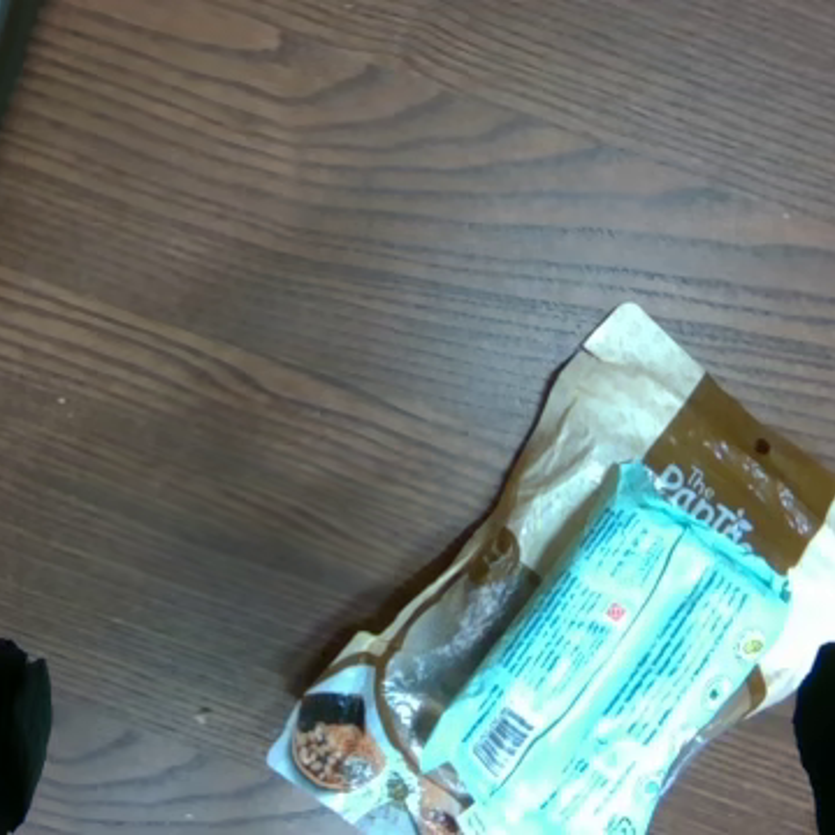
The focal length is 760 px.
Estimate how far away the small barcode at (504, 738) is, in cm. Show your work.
Real size ~ 2.1 cm
Opposite edges: (485, 768), (518, 718)
Size in the image = sqrt((518 - 485)**2 + (768 - 718)**2) = 60 px
Distance from the camera = focal length * real size / size in the image = 760 * 2.1 / 60 = 26.6 cm
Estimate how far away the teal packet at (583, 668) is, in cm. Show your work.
Real size ~ 7.0 cm
Opposite edges: (515, 622), (691, 743)
Size in the image = sqrt((691 - 515)**2 + (743 - 622)**2) = 214 px
Distance from the camera = focal length * real size / size in the image = 760 * 7.0 / 214 = 24.9 cm
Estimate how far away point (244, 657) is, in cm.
30.5
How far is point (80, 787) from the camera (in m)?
0.31
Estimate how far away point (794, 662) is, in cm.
28.7
